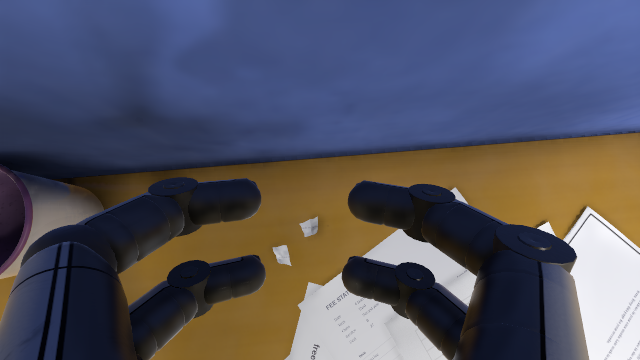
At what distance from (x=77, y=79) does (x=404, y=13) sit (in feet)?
0.478

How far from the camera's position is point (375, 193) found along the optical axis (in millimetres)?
104

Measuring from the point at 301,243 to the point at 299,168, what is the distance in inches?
3.17

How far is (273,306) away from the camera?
11.40 inches

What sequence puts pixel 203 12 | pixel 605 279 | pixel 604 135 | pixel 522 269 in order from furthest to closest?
1. pixel 604 135
2. pixel 605 279
3. pixel 203 12
4. pixel 522 269

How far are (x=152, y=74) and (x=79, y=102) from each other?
5.4 cm

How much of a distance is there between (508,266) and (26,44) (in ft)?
0.563

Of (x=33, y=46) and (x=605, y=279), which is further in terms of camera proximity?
(x=605, y=279)

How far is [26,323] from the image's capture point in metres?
0.046

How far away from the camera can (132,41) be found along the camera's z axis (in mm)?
109

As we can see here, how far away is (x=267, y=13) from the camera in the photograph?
10.1cm

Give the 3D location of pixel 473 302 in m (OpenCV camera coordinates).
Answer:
(0.033, 0.026, 0.061)

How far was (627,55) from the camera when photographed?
155 millimetres

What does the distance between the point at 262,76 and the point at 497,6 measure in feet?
0.338

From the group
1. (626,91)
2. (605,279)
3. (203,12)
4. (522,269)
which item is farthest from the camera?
(605,279)

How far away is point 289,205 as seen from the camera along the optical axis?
30.6 cm

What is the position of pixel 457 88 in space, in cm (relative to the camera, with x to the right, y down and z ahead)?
(8.5, -5.7, 17.7)

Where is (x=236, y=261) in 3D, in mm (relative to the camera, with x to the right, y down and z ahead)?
(-35, 34, 120)

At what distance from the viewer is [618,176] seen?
32.4cm

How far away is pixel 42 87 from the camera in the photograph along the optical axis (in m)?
0.134

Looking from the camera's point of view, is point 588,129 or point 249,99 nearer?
point 249,99

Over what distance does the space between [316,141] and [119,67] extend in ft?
0.530

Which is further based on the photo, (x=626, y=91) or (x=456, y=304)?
(x=626, y=91)
